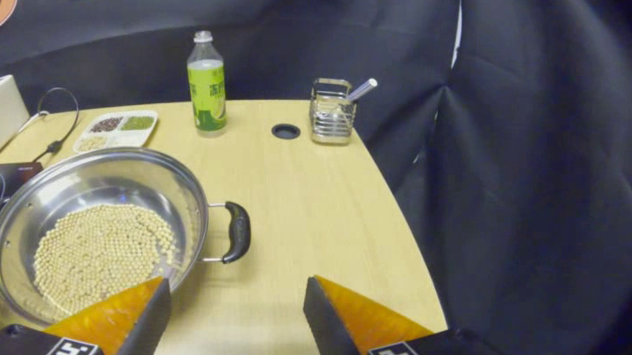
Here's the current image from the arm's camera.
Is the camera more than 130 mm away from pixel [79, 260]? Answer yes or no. yes
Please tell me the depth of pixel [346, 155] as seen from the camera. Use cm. 50 cm
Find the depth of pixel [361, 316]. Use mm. 106 mm
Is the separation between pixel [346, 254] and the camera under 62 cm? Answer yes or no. yes
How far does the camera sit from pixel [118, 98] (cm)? 63 cm
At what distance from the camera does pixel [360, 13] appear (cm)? 64 cm
